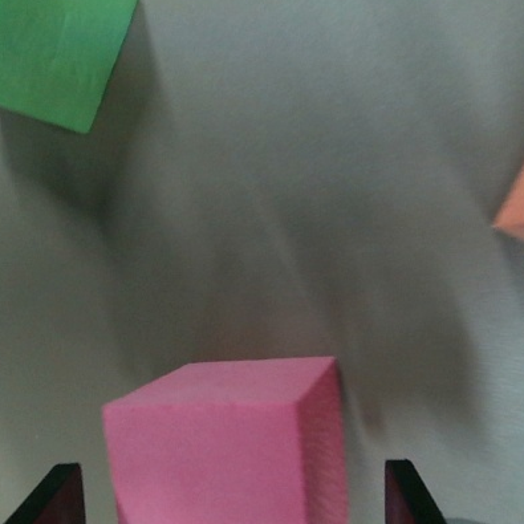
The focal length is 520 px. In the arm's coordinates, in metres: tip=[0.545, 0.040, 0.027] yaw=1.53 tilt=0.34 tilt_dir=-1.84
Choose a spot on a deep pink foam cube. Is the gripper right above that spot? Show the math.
Deep pink foam cube: pixel (227, 472)
Going straight down, the gripper lands at: (236, 468)
Offset right in the image ≈ 0.011 m
Offset up in the image ≈ 0.013 m
Image right, in the arm's axes = (cos(yaw), sin(yaw)) = (cos(1.53), sin(1.53)) = (0.041, 0.999)
Image up, in the arm's axes = (-sin(yaw), cos(yaw)) = (-0.999, 0.041)
Move = offset right · image right + offset up · image up = 0.011 · (0.041, 0.999) + 0.013 · (-0.999, 0.041) = (-0.013, 0.012) m
Goal = tip + move = (0.545, 0.040) + (-0.013, 0.012) = (0.532, 0.052) m
Distance to move = √((-0.013)² + 0.012²) = 0.018 m
Lined up (within 0.02 m)? 0.018 < 0.02, so yes
